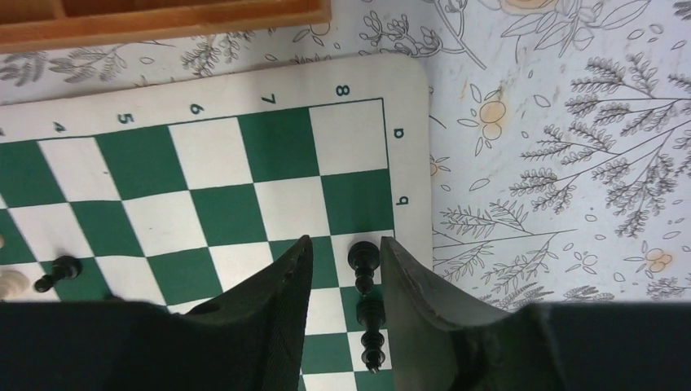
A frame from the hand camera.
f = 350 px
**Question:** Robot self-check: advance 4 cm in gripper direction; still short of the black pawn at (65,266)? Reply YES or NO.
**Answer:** NO

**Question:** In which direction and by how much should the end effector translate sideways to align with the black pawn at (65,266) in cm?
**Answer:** left by 17

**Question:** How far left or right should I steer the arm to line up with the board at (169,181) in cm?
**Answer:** left by 10

